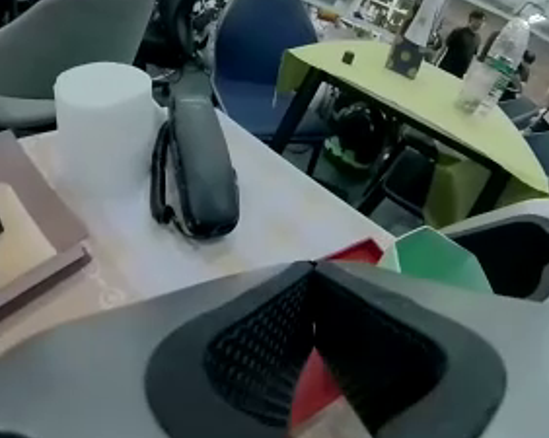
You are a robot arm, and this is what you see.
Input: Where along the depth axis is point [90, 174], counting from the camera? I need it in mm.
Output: 238
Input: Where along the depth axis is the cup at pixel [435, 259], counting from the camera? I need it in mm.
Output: 168
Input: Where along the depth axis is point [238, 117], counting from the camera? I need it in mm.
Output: 868
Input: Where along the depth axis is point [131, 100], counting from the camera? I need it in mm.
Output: 215
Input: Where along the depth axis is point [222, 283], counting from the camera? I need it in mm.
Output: 100
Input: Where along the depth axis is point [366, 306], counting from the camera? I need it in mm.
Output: 86
